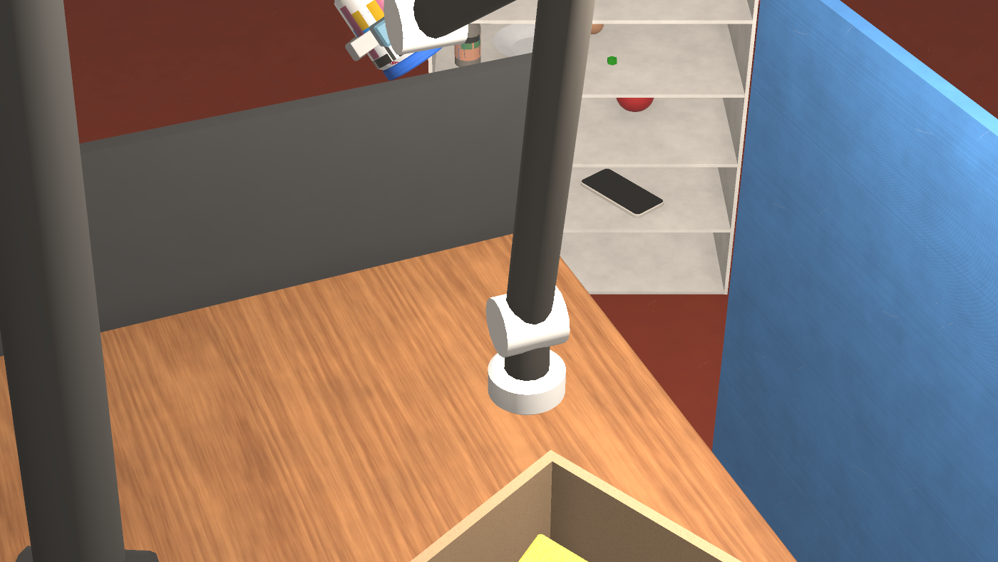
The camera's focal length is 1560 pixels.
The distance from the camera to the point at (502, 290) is 1.78 metres.
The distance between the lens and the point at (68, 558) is 1.16 metres.
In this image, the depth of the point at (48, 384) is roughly 1.10 metres.
